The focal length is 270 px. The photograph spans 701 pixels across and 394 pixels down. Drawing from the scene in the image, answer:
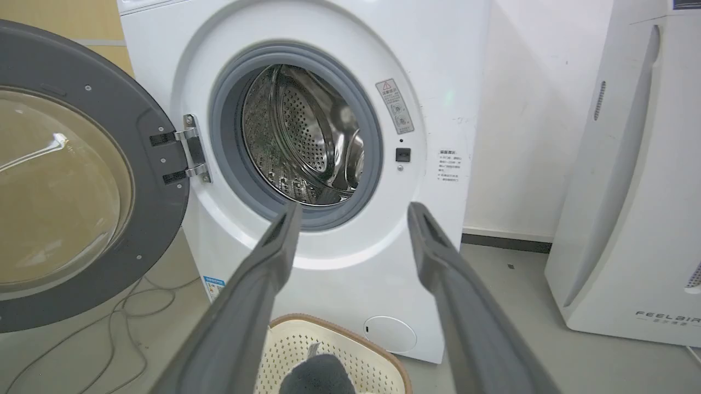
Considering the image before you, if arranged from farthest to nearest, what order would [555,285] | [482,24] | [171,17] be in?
[555,285] → [171,17] → [482,24]

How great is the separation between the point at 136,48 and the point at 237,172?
279 millimetres

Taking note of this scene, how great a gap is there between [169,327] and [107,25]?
0.980 meters

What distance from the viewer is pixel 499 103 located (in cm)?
76.3

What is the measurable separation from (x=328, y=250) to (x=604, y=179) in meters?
0.562

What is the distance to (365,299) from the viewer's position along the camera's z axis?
54.1 centimetres

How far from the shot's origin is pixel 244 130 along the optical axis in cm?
58.6

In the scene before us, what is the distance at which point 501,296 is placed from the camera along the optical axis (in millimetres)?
751

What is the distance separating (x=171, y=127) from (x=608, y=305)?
3.159 feet

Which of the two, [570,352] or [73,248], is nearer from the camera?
[73,248]

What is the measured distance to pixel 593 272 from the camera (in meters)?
0.558

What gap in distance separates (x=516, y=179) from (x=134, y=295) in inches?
49.41

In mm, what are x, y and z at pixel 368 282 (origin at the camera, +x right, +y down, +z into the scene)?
(35, 169, 519)

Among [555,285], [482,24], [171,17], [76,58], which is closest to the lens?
[482,24]

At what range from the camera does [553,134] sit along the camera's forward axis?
75.3cm

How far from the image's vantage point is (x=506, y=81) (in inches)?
29.02

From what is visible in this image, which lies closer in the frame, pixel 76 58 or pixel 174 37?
pixel 76 58

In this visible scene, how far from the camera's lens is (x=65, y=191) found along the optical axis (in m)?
0.372

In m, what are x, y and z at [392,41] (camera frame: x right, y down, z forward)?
(0.054, -0.196, 0.342)

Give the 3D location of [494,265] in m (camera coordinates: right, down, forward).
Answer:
(0.468, 0.233, 0.873)

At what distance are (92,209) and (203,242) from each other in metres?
0.244

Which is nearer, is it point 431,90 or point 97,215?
point 431,90

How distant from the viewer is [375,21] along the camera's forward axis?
1.114 feet
